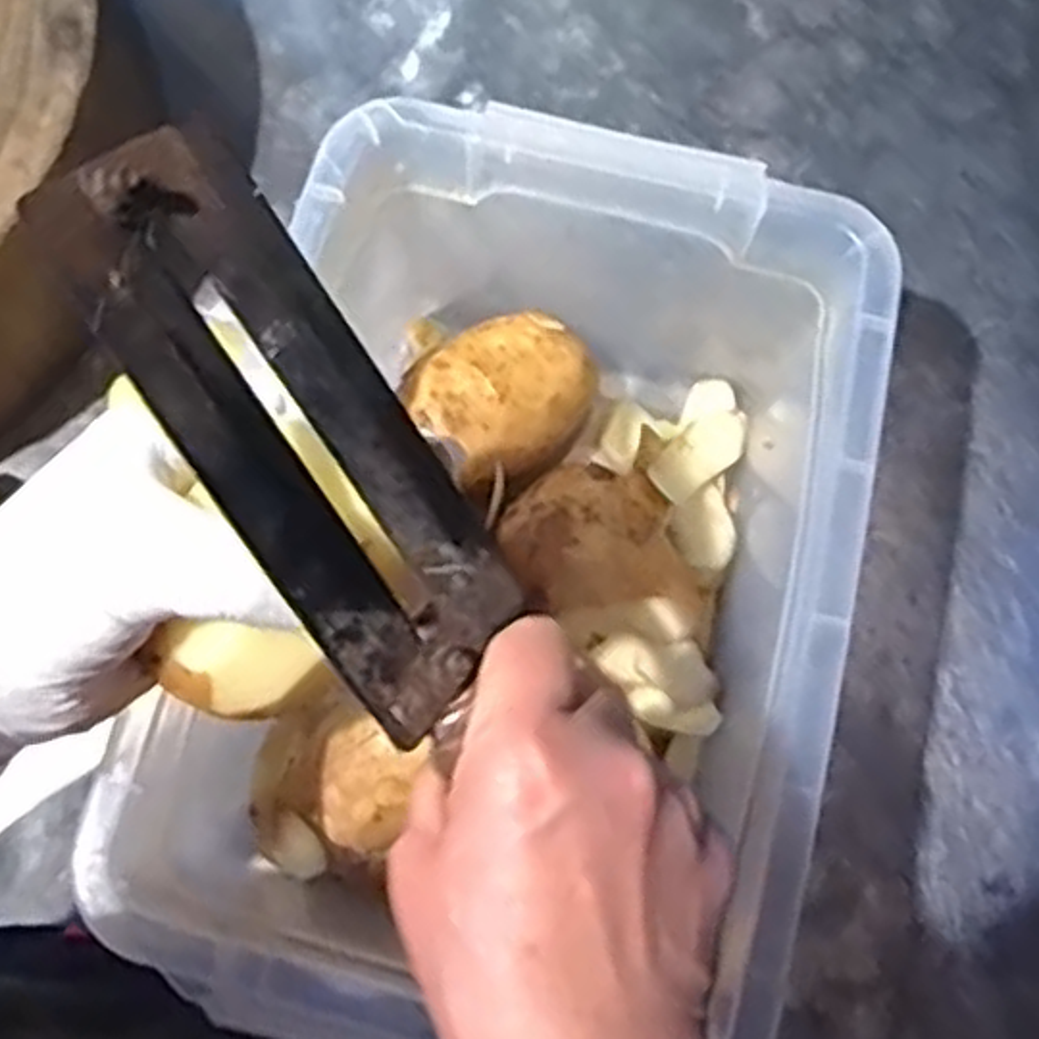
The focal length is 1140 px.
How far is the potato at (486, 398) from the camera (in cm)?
51.5
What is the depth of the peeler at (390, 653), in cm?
28.4
